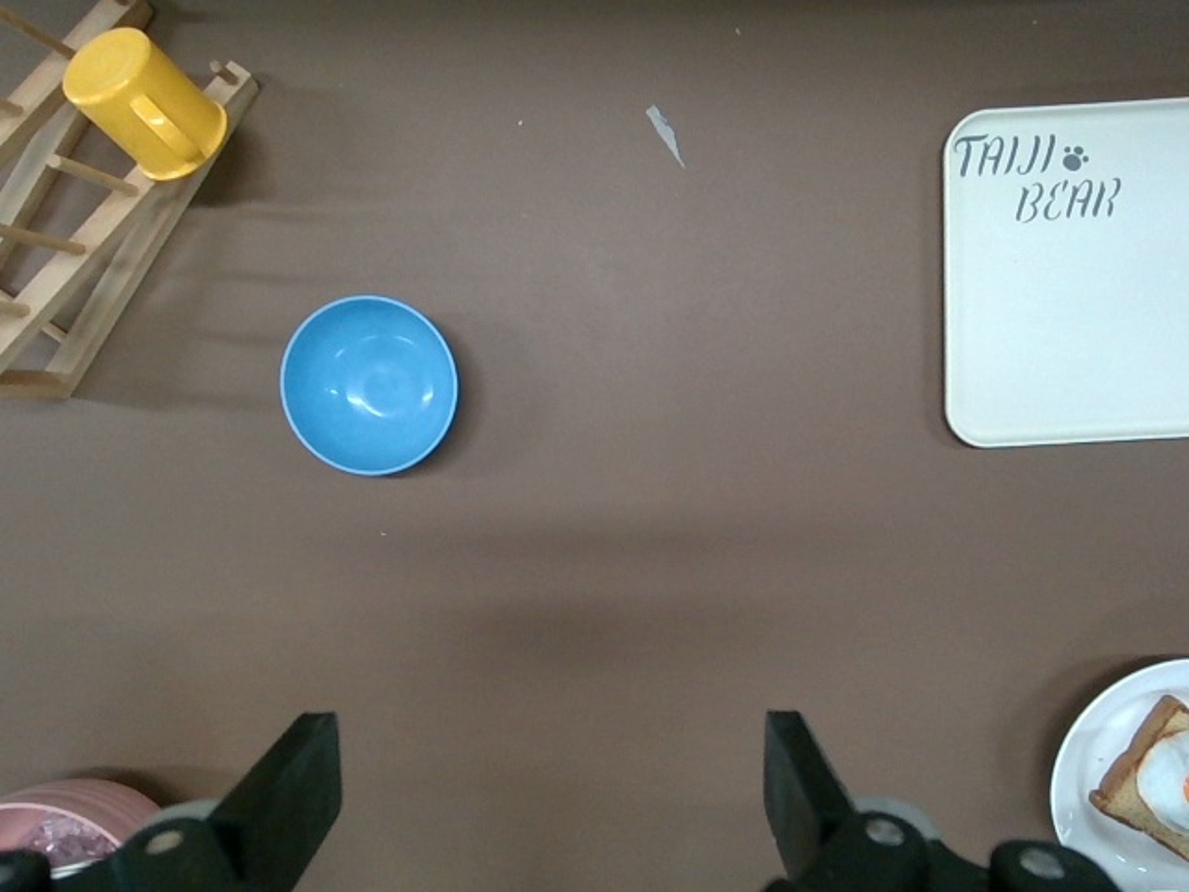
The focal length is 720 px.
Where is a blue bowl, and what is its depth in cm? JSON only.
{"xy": [368, 385], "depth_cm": 58.1}
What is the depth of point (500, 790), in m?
0.624
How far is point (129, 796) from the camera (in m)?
0.594
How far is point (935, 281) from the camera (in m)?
0.579
